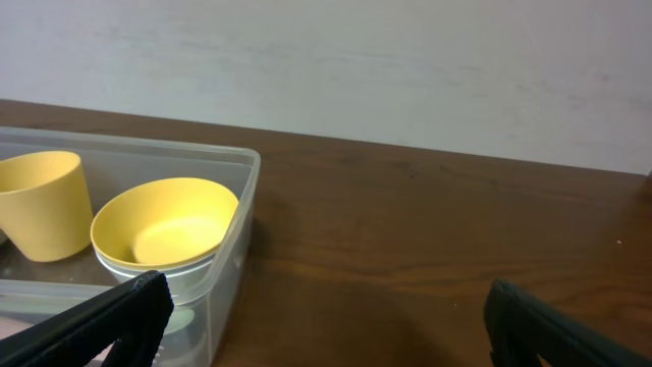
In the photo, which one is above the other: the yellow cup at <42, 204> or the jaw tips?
the yellow cup at <42, 204>
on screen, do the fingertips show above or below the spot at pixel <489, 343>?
above
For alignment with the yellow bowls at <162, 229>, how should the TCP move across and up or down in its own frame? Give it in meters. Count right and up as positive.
-0.163, -0.110
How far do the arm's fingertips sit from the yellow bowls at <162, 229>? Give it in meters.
0.288
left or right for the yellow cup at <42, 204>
left
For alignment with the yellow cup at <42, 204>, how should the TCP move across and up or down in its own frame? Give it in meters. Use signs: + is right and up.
-0.236, -0.059
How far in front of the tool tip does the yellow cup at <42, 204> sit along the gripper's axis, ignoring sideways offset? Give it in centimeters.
16.7
